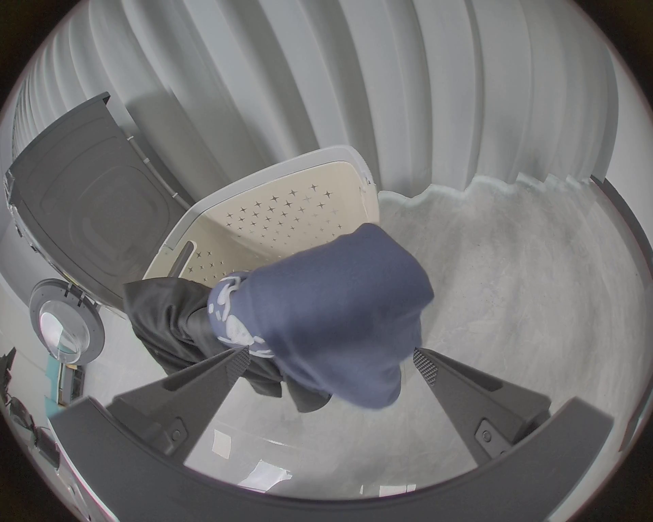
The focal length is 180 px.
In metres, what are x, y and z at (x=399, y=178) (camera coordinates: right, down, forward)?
(0.264, -0.297, 0.578)

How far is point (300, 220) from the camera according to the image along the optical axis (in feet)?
1.176

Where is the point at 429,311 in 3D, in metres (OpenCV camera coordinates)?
(0.250, 0.125, 0.384)

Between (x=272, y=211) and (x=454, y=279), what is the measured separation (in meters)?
0.478

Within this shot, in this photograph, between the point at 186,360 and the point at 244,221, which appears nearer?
the point at 186,360

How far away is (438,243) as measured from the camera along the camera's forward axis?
0.488 meters

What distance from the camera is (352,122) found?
41.8 cm

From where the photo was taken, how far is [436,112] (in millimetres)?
399

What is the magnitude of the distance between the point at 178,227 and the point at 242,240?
0.152 meters

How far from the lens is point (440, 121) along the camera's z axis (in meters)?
0.417

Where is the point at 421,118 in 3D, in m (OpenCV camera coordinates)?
(0.282, -0.422, 0.396)

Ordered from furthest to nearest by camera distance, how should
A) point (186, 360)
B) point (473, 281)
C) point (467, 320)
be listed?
point (473, 281), point (467, 320), point (186, 360)

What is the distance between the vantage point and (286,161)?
26.9 centimetres

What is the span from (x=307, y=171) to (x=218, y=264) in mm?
295

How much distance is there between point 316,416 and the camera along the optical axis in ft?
1.039

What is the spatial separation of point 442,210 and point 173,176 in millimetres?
1008

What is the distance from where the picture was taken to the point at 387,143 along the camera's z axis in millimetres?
499

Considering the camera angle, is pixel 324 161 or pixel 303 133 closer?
pixel 324 161

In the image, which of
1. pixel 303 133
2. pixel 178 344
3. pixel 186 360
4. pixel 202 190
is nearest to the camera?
pixel 178 344

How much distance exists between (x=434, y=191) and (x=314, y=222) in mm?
564

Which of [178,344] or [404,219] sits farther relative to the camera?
[404,219]

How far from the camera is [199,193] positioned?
0.578 metres

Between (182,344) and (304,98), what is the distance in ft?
2.102
